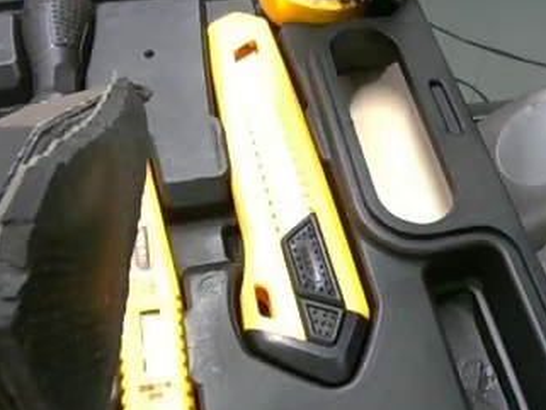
[request] Find the distance between the knife located at (284, 211) and the camera. [centimeters] Round it. Spell it out.
[reply] Twenty centimetres
[request] The point at (487, 203) — depth? [centimeters] Round it. Spell it out.
[reply] Twenty-one centimetres
[request] Distance from camera: which is greater, the point at (378, 232) or the point at (227, 56)?
[reply] The point at (227, 56)
